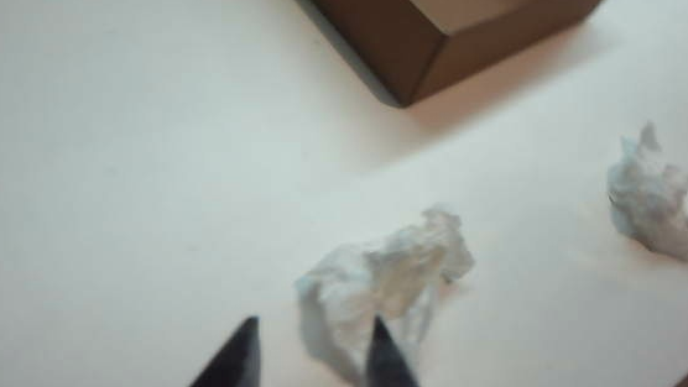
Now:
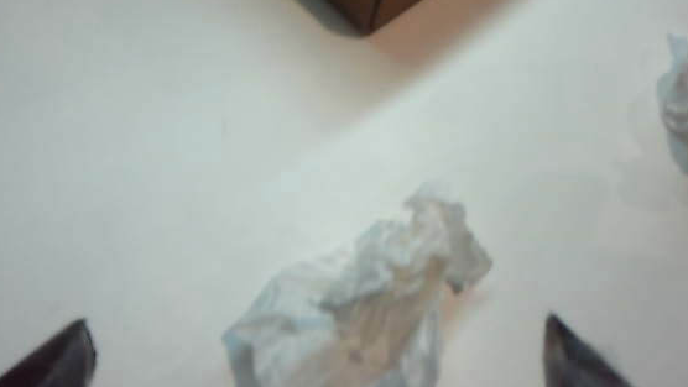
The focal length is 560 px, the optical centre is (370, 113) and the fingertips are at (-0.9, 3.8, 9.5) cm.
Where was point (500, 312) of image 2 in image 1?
[475, 301]
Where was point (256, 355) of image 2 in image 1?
[322, 288]
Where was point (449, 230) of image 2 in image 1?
[450, 232]
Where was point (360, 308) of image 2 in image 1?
[388, 269]
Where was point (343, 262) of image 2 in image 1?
[377, 247]
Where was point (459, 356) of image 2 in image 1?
[444, 323]
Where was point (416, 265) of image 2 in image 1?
[427, 247]
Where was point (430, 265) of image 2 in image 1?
[435, 250]
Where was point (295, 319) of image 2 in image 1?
[346, 272]
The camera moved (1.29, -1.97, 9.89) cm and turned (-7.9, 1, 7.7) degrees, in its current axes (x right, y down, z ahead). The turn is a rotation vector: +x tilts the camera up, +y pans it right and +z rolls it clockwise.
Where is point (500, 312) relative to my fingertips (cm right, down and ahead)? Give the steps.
Same point in image 1: (475, 301)
Lens distortion: small
Corrected for the turn = (475, 301) rotated by (7.9, -1, -7.7) degrees = (480, 204)
Shift in y = 204 − 312 = -108 px
Pixels from centre = 204 − 113 = 91 px
Depth = (focal length × move down − pixels from centre × move ahead) / shift = (560 × (-1.97) − 91 × 9.89) / (-108) = (-1103.2 − 899.99) / (-108) = -2003.19 / (-108) = 18.5 cm
Right of the camera = (x − centre x) × depth / focal length = (500 − 370) × 18.5 / 560 = 4.3 cm
Down from the camera = (y − centre y) × depth / focal length = (312 − 113) × 18.5 / 560 = 6.6 cm
From the fingertips = (right, down, depth) − fingertips = (4.3, 6.6, 18.5) − (-0.9, 3.8, 9.5) = (5.2, 2.8, 9.0) cm
Between the fingers? no
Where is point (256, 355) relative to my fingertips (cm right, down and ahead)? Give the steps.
Same point in image 1: (322, 288)
Lens distortion: small
Corrected for the turn = (322, 288) rotated by (7.9, -1, -7.7) degrees = (332, 212)
Shift in y = 212 − 355 = -143 px
Pixels from centre = 212 − 113 = 99 px
Depth = (focal length × move down − pixels from centre × move ahead) / shift = (560 × (-1.97) − 99 × 9.89) / (-143) = (-1103.2 − 979.11) / (-143) = -2082.31 / (-143) = 14.6 cm
Right of the camera = (x − centre x) × depth / focal length = (256 − 370) × 14.6 / 560 = -3.0 cm
Down from the camera = (y − centre y) × depth / focal length = (355 − 113) × 14.6 / 560 = 6.3 cm
From the fingertips = (right, down, depth) − fingertips = (-3.0, 6.3, 14.6) − (-0.9, 3.8, 9.5) = (-2.1, 2.5, 5.1) cm
Between the fingers? no
